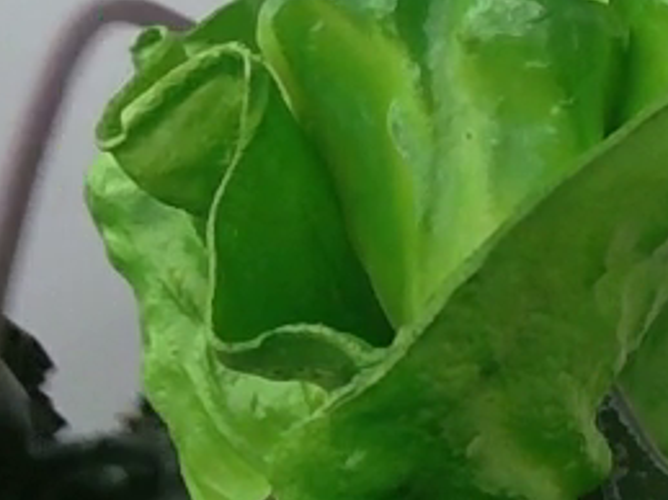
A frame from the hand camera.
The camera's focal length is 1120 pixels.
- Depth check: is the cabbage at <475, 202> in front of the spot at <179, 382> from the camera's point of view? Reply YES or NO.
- YES.
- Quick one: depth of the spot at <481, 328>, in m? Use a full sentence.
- The spot at <481, 328> lies at roughly 0.082 m from the camera.
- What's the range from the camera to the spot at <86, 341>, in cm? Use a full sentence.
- From the lens, the spot at <86, 341> is about 68.3 cm away.
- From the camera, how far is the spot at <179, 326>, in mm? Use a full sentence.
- Looking through the camera, the spot at <179, 326> is about 116 mm away.
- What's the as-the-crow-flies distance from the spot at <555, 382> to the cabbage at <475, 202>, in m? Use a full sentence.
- The segment joining the spot at <555, 382> and the cabbage at <475, 202> has a length of 0.016 m.
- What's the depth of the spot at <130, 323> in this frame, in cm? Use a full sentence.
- Looking through the camera, the spot at <130, 323> is about 68.0 cm away.
